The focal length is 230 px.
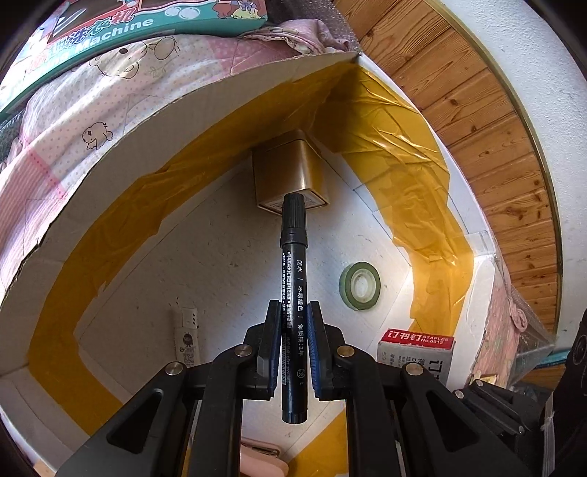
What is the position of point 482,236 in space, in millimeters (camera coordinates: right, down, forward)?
(181, -11, 160)

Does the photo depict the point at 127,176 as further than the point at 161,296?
No

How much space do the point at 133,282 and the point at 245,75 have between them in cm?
16.0

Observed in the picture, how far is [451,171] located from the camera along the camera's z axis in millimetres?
145

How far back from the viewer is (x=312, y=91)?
0.463ft

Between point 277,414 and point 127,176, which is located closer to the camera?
point 127,176

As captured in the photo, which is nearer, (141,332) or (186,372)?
(186,372)

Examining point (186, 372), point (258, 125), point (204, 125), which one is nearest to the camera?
point (186, 372)

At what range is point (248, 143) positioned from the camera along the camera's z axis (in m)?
0.152

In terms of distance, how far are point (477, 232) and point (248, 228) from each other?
215 mm

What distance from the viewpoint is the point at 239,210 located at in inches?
7.37

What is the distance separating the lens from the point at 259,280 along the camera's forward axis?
0.185 meters

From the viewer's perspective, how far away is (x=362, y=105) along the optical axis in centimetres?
15.7

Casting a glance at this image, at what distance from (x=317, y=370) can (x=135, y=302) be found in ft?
0.484

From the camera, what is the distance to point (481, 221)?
0.499ft

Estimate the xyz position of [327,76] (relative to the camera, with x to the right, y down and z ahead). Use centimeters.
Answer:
(2.5, -12.7, 12.9)

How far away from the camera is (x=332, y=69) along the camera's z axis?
0.124 m

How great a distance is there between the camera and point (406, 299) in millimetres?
236

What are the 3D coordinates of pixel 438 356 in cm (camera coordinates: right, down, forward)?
(6.3, 4.7, 7.5)

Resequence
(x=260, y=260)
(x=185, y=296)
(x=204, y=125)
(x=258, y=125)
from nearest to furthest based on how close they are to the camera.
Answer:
(x=204, y=125) → (x=258, y=125) → (x=185, y=296) → (x=260, y=260)

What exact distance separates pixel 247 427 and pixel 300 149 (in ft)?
0.783

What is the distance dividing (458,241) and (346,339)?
153mm

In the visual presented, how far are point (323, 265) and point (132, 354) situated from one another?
18.8 centimetres
